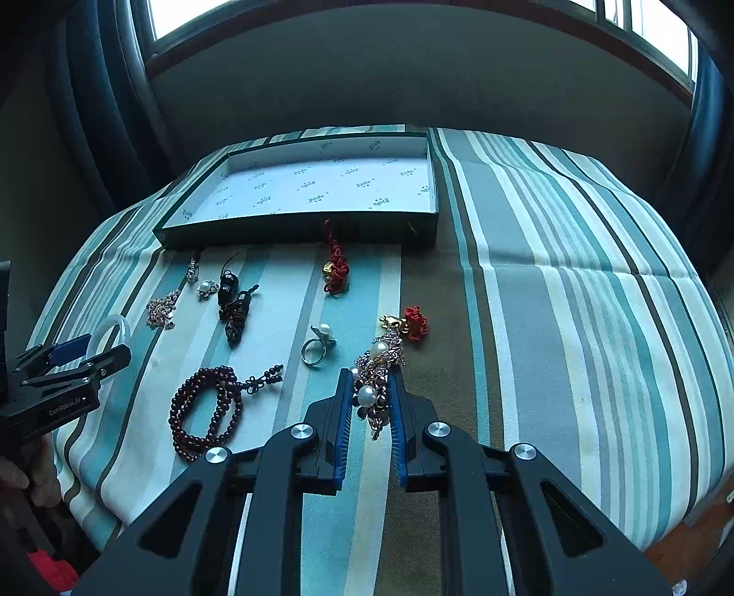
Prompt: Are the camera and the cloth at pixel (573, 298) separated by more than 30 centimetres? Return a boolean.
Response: False

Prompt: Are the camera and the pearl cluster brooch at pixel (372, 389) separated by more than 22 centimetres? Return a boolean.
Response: False

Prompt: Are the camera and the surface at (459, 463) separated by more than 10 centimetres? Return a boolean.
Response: False

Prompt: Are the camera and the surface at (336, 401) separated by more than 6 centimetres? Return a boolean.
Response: True

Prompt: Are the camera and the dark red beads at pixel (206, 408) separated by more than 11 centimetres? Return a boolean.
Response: True

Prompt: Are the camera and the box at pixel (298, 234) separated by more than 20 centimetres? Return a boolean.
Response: True

